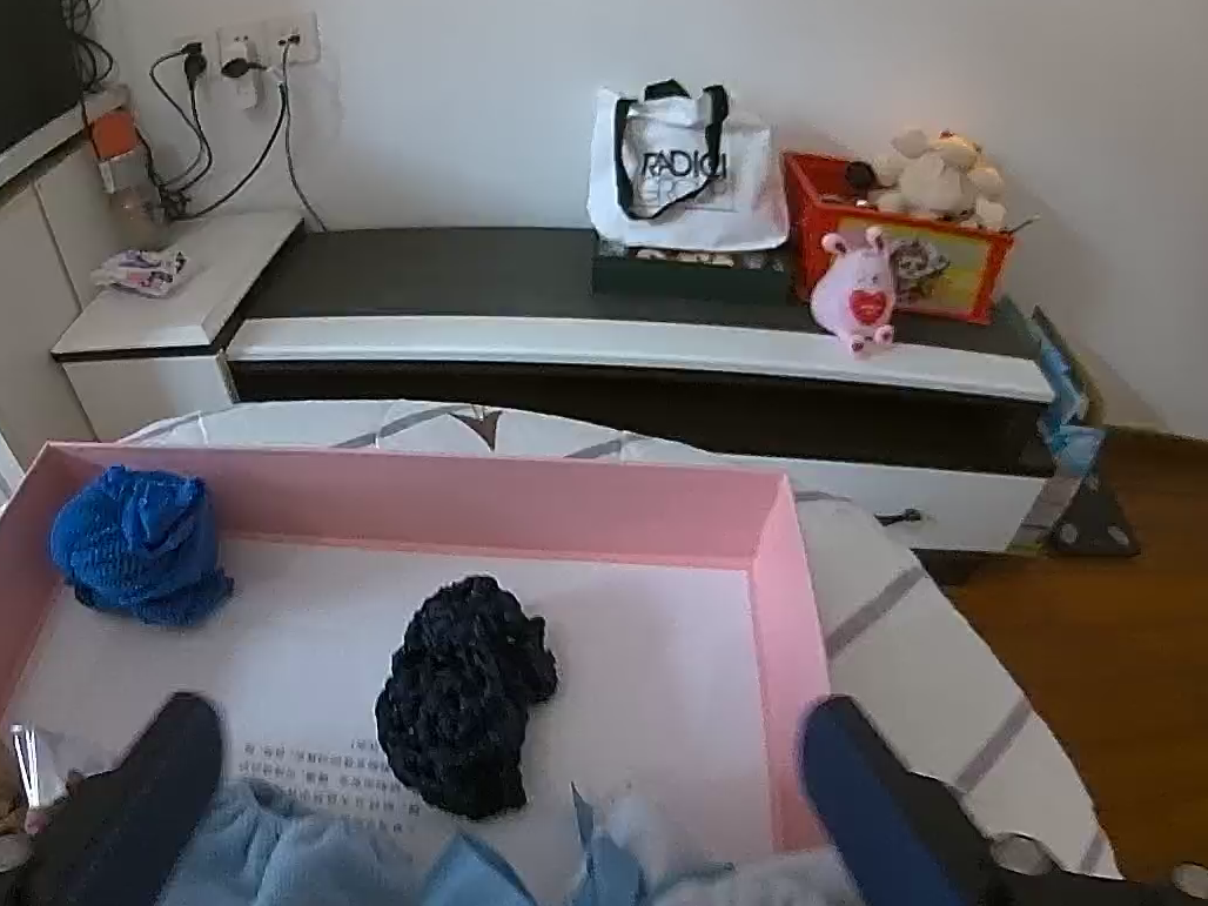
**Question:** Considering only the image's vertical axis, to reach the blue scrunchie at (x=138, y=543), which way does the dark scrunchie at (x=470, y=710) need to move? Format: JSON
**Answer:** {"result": "up"}

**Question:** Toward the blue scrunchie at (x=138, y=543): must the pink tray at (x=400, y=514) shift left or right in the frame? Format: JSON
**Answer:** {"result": "left"}

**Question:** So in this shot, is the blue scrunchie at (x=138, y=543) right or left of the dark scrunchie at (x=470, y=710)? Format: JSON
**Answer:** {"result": "left"}

